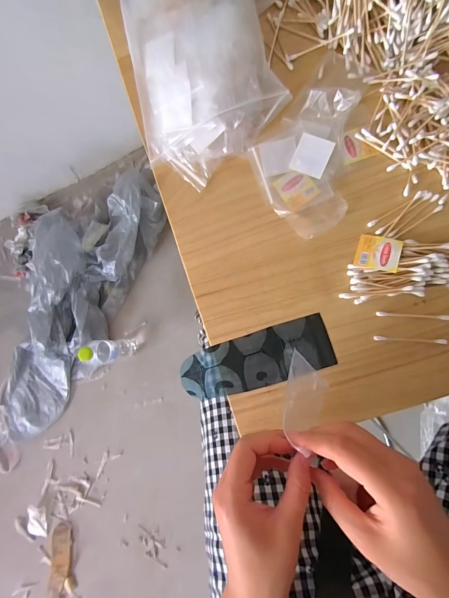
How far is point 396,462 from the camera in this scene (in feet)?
0.702

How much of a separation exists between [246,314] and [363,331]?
0.129 meters

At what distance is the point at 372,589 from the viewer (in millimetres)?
290

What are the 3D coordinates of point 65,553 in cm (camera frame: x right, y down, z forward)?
(-47.4, 75.9, 87.9)

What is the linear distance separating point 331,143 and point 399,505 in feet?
1.126

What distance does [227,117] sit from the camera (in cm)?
33.8

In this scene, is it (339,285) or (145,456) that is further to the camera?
(145,456)

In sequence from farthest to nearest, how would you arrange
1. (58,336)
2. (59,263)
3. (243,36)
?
(58,336) → (59,263) → (243,36)

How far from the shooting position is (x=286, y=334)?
0.338 meters

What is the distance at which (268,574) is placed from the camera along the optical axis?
0.699 feet

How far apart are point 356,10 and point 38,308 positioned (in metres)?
0.919

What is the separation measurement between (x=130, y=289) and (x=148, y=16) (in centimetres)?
68.4

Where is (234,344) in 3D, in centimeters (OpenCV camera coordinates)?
(1.1, 5.3, 34.6)

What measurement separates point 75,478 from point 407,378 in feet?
3.255

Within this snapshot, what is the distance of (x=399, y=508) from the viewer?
0.193m

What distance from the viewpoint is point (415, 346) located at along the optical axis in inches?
12.58

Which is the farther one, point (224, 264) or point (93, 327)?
point (93, 327)

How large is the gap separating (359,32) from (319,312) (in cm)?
32.4

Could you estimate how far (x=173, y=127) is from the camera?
13.74 inches

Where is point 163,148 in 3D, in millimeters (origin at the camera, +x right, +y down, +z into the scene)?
(-74, -182, 360)

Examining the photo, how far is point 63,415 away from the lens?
0.919 m

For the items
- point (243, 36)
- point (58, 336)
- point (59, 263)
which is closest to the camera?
point (243, 36)
